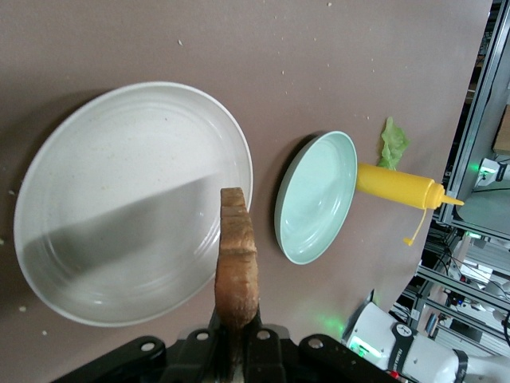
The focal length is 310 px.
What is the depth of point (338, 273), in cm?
66.3
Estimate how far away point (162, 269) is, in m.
0.287
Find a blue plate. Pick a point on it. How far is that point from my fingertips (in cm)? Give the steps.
Where the fingertips would meet: at (238, 311), depth ~ 16.4 cm
Blue plate: at (315, 193), depth ~ 47.9 cm
Forward = object depth - fingertip depth = 47.9 - 16.4 = 31.5 cm
Right of the fingertips ~ 10.1 cm
Down from the fingertips ~ -6.5 cm
Straight-line distance = sqrt(forward**2 + right**2 + down**2) = sqrt(31.5**2 + 10.1**2 + (-6.5)**2) = 33.7 cm
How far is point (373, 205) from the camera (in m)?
0.705
